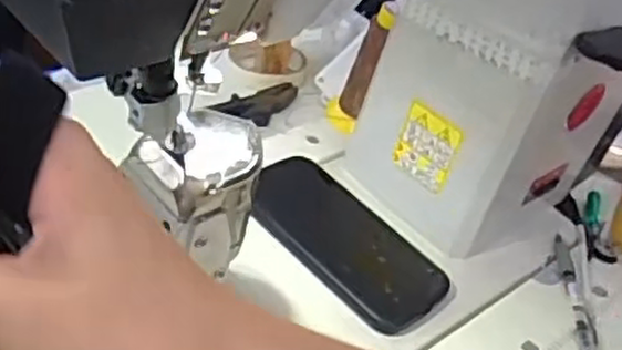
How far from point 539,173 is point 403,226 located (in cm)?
11.9

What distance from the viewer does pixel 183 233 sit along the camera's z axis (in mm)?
387

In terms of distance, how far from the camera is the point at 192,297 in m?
0.241

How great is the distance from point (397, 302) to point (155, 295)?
37.3 centimetres

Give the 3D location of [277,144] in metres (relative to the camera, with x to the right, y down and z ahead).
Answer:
(-0.029, -0.026, 0.695)

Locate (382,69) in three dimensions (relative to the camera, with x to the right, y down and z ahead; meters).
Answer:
(0.056, -0.084, 0.645)

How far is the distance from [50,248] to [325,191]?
440mm

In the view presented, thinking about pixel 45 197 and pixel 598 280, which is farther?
pixel 598 280

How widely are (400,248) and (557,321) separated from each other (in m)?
0.123

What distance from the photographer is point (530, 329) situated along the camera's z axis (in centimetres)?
60.6

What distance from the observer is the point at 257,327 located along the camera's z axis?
10.04 inches

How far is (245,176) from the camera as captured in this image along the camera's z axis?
39.7 cm

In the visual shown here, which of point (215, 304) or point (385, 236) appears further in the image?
point (385, 236)

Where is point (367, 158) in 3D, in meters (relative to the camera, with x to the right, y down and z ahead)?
(0.048, -0.014, 0.695)

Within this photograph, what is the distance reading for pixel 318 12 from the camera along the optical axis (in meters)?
0.354

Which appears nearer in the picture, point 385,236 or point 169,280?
point 169,280

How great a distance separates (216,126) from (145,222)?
17.4 cm

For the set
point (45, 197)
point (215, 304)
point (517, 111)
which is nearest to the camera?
point (45, 197)

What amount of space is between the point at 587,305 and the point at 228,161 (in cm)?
34.1

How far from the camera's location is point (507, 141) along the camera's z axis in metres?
0.580

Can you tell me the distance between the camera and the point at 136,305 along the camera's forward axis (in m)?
0.228

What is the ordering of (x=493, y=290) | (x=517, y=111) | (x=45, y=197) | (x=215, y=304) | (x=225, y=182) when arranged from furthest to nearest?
(x=493, y=290) → (x=517, y=111) → (x=225, y=182) → (x=215, y=304) → (x=45, y=197)

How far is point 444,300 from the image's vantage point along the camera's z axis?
1.989 ft
